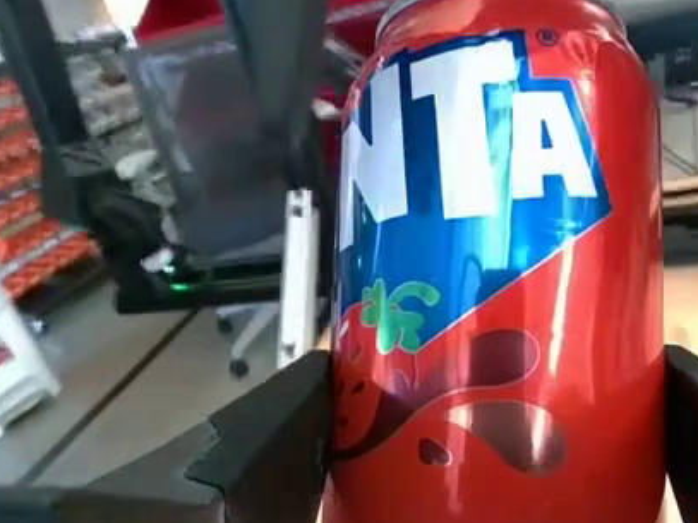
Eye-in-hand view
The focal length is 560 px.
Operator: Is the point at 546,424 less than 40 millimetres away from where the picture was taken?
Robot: No
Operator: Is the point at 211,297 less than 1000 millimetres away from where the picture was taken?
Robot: Yes
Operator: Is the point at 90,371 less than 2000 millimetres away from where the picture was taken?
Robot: No
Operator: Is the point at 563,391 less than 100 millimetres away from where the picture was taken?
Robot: Yes
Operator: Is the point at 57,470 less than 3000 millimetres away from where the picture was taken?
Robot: Yes
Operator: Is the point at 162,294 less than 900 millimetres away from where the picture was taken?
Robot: Yes
